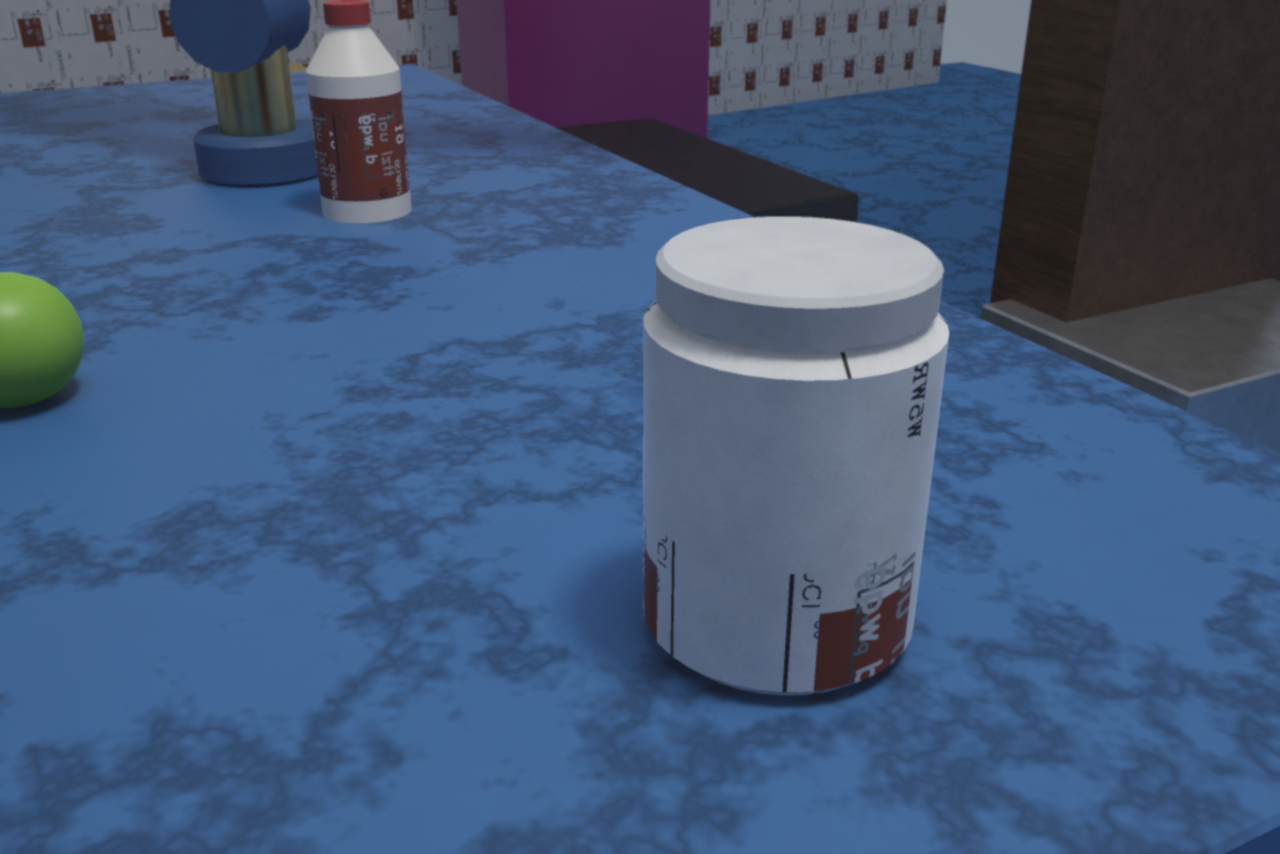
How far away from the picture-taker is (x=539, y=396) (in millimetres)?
542

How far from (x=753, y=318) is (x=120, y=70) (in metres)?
3.838

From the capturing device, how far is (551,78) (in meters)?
3.027

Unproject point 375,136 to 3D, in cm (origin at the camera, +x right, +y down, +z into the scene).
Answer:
(-17.8, -19.5, 78.5)

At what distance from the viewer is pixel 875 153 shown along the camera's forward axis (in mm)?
4324

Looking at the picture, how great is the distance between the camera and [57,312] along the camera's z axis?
0.517 meters

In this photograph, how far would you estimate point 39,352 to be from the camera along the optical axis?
50.7 cm

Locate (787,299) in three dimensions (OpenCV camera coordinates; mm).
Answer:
(37, -32, 293)

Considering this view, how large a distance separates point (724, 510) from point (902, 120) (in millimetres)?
4872

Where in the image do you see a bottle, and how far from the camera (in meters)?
(357, 120), 0.776 meters

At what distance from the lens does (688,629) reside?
34.3 cm

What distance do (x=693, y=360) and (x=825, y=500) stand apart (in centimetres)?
5.1

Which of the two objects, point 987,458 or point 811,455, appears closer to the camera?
point 811,455

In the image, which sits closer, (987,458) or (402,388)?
(987,458)

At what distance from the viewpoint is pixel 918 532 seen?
1.110 feet

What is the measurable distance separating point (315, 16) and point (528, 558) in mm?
3891

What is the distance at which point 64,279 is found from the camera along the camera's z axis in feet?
2.282

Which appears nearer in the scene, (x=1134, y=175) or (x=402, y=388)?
(x=402, y=388)
